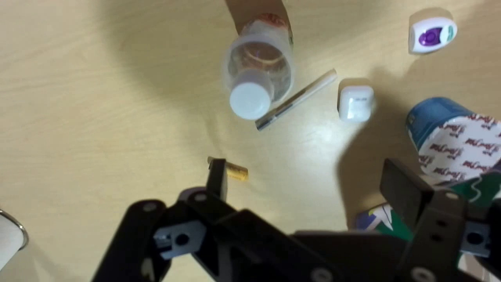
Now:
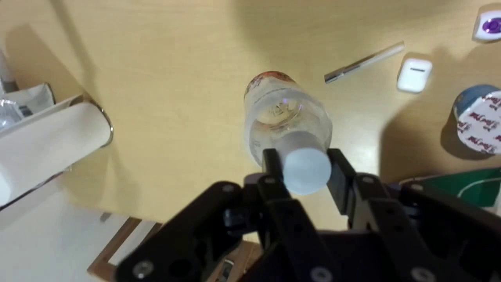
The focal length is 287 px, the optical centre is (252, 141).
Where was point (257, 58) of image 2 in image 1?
[170, 116]
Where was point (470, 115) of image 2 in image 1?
[431, 147]
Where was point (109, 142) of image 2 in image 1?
[25, 243]
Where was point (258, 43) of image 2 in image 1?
[165, 102]
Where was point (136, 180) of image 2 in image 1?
[75, 273]
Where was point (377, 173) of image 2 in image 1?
[343, 207]
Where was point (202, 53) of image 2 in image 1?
[101, 126]
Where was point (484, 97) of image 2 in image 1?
[442, 126]
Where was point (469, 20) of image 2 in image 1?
[402, 33]
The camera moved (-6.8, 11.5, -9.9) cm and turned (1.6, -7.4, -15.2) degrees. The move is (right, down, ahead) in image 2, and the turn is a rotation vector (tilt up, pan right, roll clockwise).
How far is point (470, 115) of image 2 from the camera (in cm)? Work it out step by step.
In image 1: (431, 147)
Lens distortion: small
Corrected for the turn = (431, 147) rotated by (-1.6, 7.4, 15.2) degrees = (478, 213)
Parallax in y = 213 - 115 = 98 px
Pixels from centre = 213 - 141 = 72 px
Depth = (focal length * move down - pixels from centre * move ahead) / parallax = (287 * 11.5 - 72 * (-9.9)) / 98 = (3300.5 - (-712.8)) / 98 = 4013.3 / 98 = 41.0 cm
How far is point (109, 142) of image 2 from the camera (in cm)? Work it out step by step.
In image 1: (25, 243)
Lens distortion: small
Corrected for the turn = (25, 243) rotated by (-1.6, 7.4, 15.2) degrees = (61, 189)
Parallax in x = 61 - 109 = -48 px
Pixels from centre = 61 - 252 = -191 px
Depth = (focal length * move right - pixels from centre * move ahead) / parallax = (287 * (-6.8) - (-191) * (-9.9)) / (-48) = (-1951.6 - 1890.9) / (-48) = -3842.5 / (-48) = 80.1 cm
